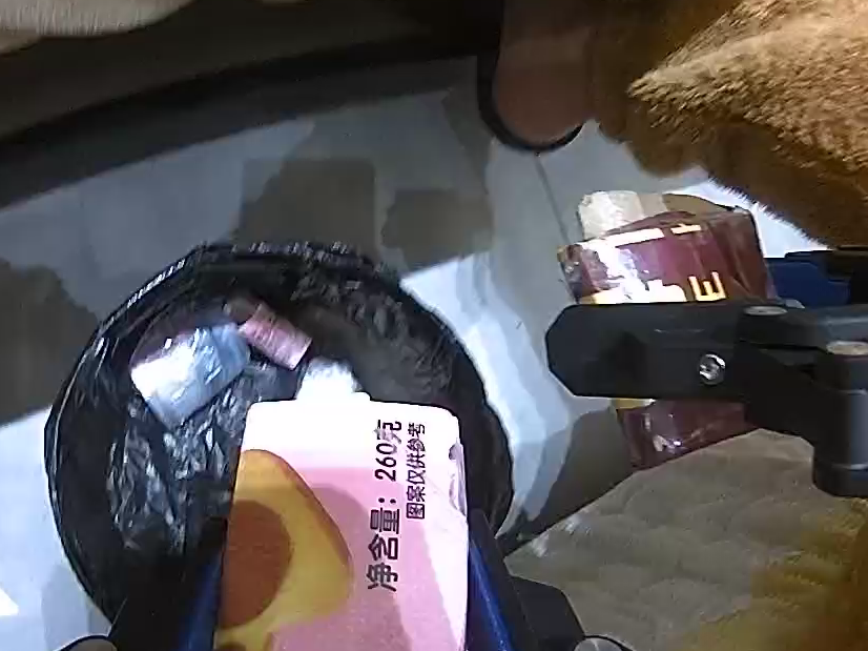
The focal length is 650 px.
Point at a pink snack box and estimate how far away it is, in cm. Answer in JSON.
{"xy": [344, 601], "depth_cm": 9.7}
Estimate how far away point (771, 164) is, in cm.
25.2
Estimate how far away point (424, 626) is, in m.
0.095
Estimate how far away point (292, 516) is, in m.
0.106
